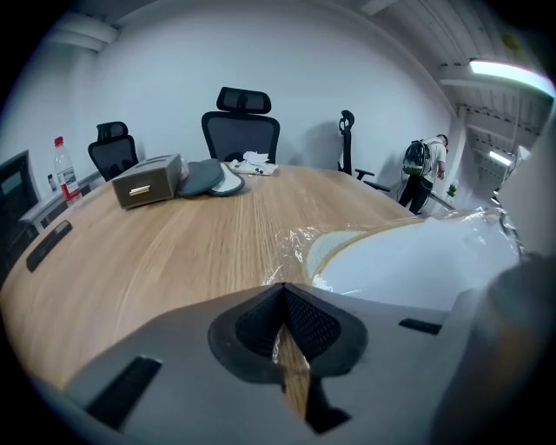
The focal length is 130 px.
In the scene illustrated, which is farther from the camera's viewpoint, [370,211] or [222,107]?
[222,107]

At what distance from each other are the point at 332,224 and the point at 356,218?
7.1 centimetres

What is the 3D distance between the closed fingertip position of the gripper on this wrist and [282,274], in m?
0.018

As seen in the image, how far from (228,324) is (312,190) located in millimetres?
334

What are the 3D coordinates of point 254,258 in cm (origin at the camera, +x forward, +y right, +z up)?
(14.0, -2.9, -4.2)

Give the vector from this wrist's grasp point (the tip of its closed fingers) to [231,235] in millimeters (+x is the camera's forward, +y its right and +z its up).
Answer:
(56, -72, 34)

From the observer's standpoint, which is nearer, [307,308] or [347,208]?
[307,308]

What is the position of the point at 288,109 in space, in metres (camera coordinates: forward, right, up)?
(1.041, 0.084, 1.075)

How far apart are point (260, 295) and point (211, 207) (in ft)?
0.603

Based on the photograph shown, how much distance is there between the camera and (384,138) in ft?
4.354

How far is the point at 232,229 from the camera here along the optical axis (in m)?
0.177

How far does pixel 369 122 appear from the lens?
3.921ft

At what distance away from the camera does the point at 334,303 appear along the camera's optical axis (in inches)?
2.90

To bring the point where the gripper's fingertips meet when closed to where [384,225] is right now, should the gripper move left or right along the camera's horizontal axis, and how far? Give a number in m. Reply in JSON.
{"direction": "right", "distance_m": 0.210}

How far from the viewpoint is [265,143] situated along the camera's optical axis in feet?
2.798

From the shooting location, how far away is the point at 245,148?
0.790m

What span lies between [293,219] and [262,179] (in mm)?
209

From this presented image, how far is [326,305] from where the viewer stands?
0.072 m

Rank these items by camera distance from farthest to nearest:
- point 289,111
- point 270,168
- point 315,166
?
1. point 315,166
2. point 289,111
3. point 270,168

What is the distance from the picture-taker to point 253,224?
0.191m

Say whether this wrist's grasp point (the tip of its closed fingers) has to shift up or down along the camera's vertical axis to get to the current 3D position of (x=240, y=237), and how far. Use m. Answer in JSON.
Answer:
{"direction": "up", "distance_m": 0.031}

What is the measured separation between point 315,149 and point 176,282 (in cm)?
154.8

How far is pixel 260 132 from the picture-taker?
0.807 meters

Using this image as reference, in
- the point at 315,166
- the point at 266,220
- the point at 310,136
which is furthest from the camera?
the point at 315,166

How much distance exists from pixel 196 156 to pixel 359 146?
185.8 cm

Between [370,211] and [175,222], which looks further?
[370,211]

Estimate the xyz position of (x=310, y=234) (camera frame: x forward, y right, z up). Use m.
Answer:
(0.186, 0.044, -0.020)
